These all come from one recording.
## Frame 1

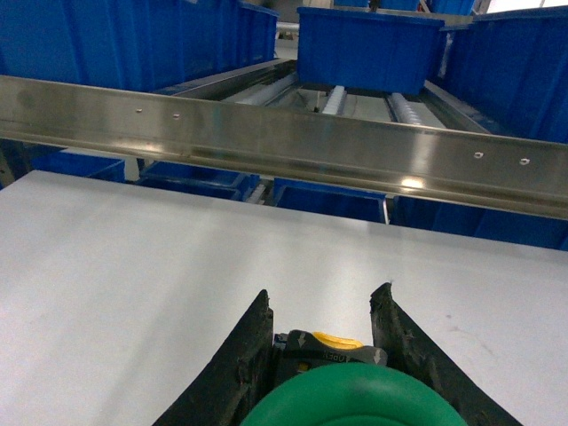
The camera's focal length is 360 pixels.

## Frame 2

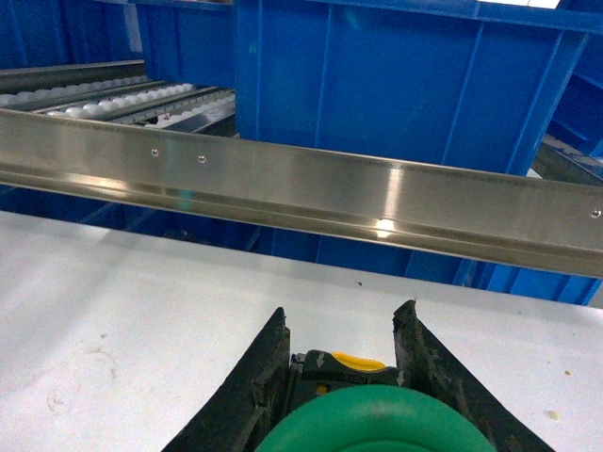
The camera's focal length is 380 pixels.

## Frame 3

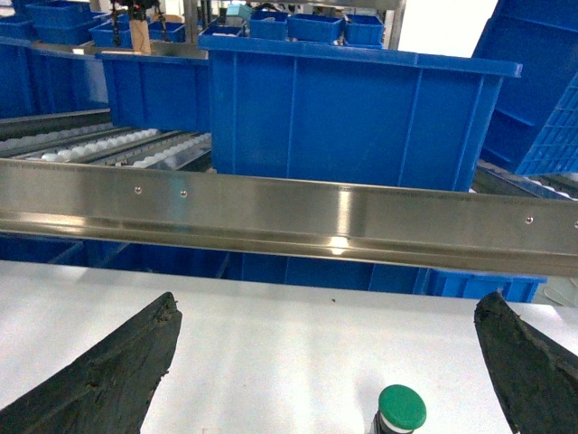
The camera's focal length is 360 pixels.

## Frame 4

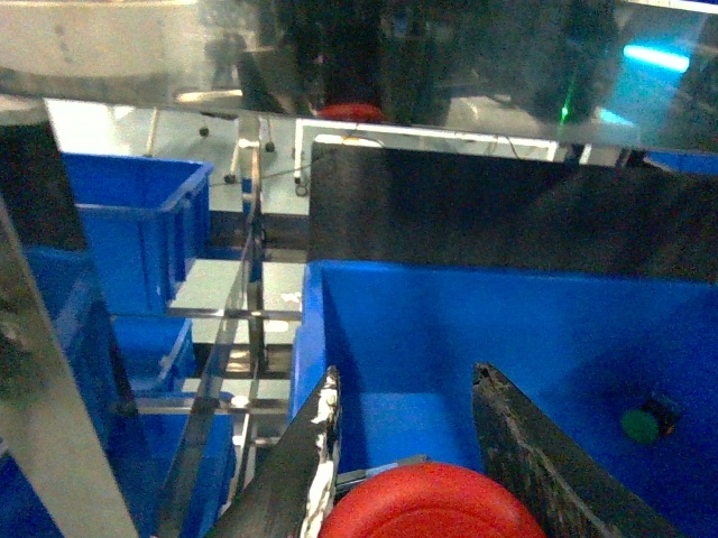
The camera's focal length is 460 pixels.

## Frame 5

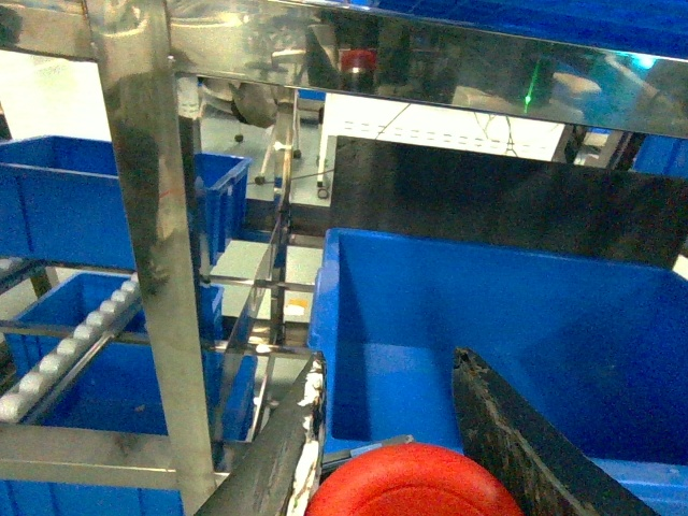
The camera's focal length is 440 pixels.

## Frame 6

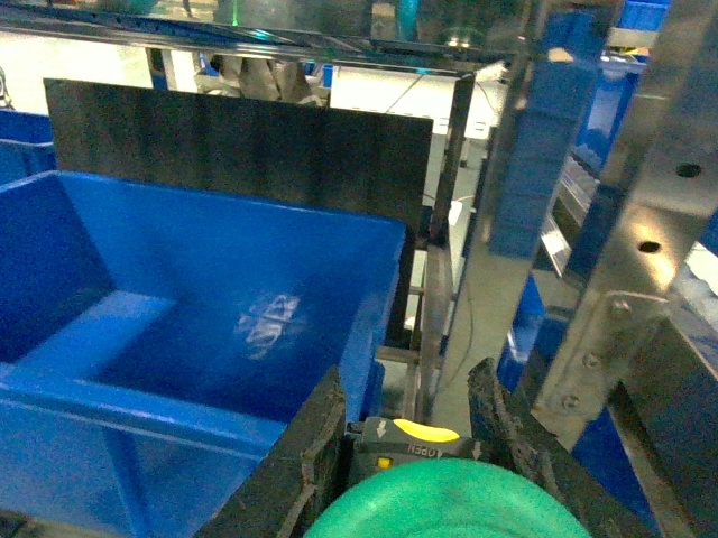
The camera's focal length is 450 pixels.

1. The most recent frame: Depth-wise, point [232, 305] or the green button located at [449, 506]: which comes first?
the green button located at [449, 506]
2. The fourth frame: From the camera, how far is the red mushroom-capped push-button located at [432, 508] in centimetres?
6.6 cm
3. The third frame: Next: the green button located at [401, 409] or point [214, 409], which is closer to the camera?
the green button located at [401, 409]
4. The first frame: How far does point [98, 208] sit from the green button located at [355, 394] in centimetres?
61.2 cm
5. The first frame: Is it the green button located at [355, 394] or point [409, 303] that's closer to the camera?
the green button located at [355, 394]
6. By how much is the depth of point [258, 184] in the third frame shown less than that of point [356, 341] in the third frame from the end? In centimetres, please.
7.3 cm
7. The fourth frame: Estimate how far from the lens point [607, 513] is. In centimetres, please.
6.1 cm
